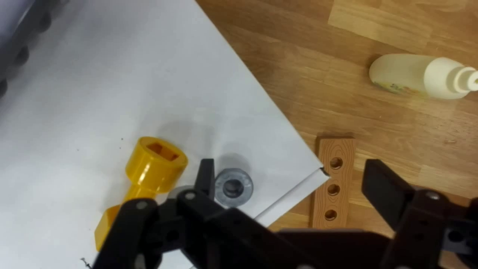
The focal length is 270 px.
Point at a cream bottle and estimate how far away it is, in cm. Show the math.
Position in the image: (414, 76)
Opposite edges: (421, 95), (425, 56)
Size in the image = sqrt((425 - 421)**2 + (95 - 56)**2) = 39 px
Real size ~ 3.2 cm
Distance = focal length * real size / size in the image = 270 * 3.2 / 39 = 22.2 cm
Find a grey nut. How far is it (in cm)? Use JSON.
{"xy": [246, 188], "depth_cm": 16.6}
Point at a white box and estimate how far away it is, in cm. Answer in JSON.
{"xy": [168, 78], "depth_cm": 15.6}
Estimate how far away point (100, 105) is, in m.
0.157
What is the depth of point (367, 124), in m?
0.294
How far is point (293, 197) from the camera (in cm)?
18.1
